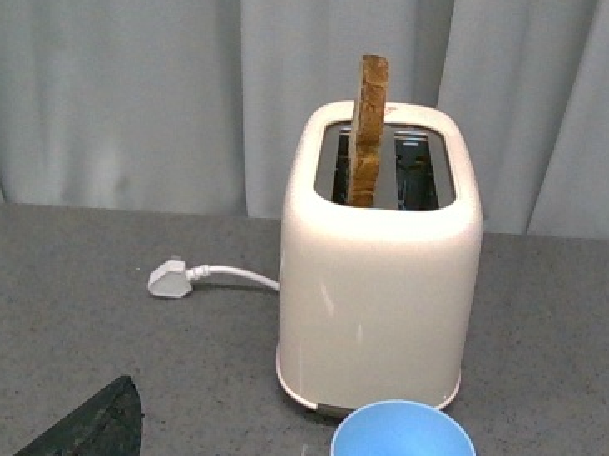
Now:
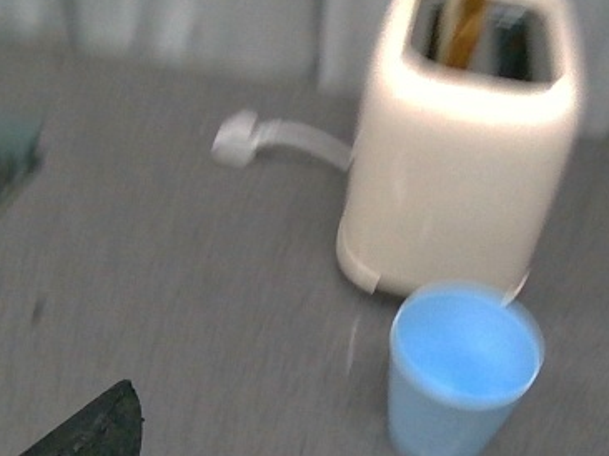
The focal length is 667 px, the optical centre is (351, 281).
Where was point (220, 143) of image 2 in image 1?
[156, 279]
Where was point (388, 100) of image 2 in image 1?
[305, 235]
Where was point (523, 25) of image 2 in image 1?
[425, 146]
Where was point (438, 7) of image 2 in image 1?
[347, 135]
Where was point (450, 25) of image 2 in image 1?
[353, 159]
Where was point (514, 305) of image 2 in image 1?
[453, 405]
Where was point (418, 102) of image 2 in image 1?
[332, 230]
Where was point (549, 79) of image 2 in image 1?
[450, 196]
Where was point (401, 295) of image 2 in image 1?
[343, 411]
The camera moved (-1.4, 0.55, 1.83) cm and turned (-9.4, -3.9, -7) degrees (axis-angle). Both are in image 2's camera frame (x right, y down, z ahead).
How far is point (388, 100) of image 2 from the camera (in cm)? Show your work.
Match in image 1: (305, 235)
Lens distortion: small
Corrected for the turn = (305, 235) rotated by (9.4, 3.9, 7) degrees = (363, 121)
Disparity in x = 363 - 388 = -25 px
Pixels from centre = 363 - 351 = 12 px
Depth = (focal length × move right - pixels from centre × move ahead) / disparity = (667 × (-1.4) - 12 × 1.83) / (-25) = (-933.8 - 21.96) / (-25) = -955.76 / (-25) = 38.2 cm
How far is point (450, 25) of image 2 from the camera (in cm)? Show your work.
Match in image 1: (353, 159)
Lens distortion: small
Corrected for the turn = (353, 159) rotated by (9.4, 3.9, 7) degrees = (422, 45)
Disparity in x = 422 - 450 = -28 px
Pixels from centre = 422 - 351 = 71 px
Depth = (focal length × move right - pixels from centre × move ahead) / disparity = (667 × (-1.4) - 71 × 1.83) / (-28) = (-933.8 - 129.93) / (-28) = -1063.73 / (-28) = 38.0 cm
